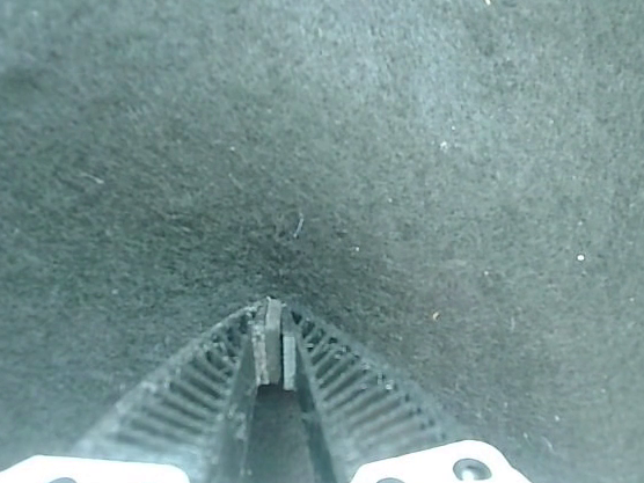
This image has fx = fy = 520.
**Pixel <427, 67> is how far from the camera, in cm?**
13.5 centimeters

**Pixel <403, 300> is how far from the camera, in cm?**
13.8 centimeters

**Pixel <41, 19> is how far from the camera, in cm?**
12.2 centimeters

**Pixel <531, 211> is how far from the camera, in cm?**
14.0 centimeters

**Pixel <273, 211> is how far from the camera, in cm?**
13.3 centimeters

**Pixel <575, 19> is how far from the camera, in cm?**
13.7 centimeters

